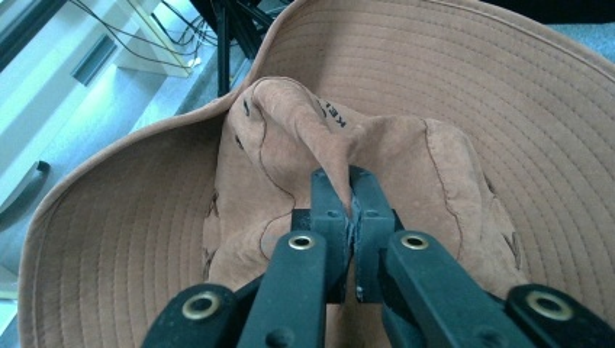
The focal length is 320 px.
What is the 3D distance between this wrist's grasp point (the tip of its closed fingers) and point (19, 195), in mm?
2049

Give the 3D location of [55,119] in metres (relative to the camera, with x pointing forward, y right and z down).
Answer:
(1.157, -0.934, -0.203)

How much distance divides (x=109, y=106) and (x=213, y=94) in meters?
0.640

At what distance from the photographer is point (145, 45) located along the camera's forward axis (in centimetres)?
140.5

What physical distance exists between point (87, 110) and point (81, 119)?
57 mm

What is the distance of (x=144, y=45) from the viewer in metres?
1.403

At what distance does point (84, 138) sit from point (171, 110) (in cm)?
51.4

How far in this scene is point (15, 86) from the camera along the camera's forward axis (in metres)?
1.024

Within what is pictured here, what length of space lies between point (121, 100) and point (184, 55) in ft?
1.400

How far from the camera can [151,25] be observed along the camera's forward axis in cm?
135.6

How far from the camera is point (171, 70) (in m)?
1.613

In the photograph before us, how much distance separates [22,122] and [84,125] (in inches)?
24.95

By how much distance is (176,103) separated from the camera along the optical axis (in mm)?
1548

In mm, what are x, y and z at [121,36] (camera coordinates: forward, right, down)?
(1260, -753, -554)

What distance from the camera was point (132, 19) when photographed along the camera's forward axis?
127.5 cm

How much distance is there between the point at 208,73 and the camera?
1583 mm

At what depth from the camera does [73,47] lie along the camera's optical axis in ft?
3.697

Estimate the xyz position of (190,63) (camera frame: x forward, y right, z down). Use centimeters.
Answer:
(161.6, -60.3, -57.3)

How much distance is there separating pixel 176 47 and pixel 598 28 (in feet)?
5.764
